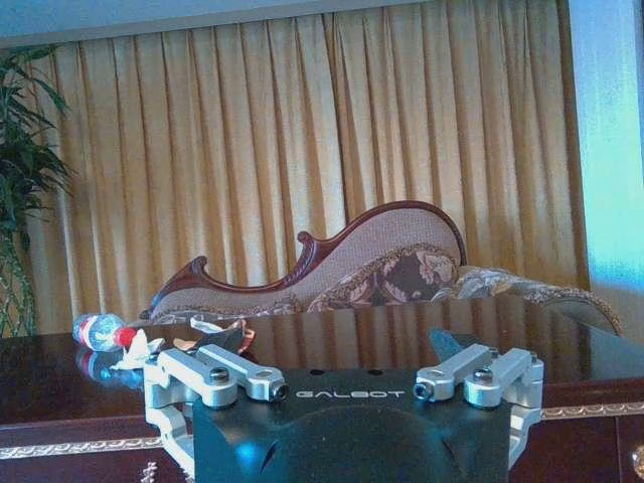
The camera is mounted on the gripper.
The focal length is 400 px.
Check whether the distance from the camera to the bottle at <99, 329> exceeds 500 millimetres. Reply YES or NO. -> YES.
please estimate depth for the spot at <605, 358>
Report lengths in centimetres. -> It's 47.7 centimetres away.
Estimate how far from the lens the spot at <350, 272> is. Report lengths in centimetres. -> Somewhere near 194.8 centimetres.
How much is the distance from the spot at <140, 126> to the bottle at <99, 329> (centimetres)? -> Somewhere around 223.9 centimetres.
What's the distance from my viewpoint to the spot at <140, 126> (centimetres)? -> 257.0 centimetres, roughly.
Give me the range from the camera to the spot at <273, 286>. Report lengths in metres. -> It's roughly 2.052 metres from the lens.
